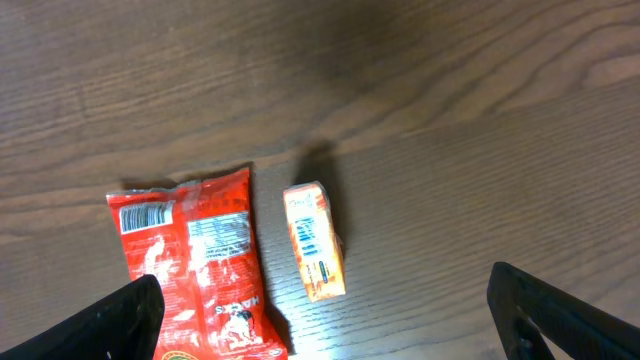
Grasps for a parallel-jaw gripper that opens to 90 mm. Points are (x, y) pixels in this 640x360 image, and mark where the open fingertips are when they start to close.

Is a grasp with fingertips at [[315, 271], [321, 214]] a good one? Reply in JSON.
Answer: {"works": false, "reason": "too_narrow"}

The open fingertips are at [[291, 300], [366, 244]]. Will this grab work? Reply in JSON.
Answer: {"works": true}

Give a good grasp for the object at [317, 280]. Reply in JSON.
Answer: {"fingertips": [[282, 243], [349, 228]]}

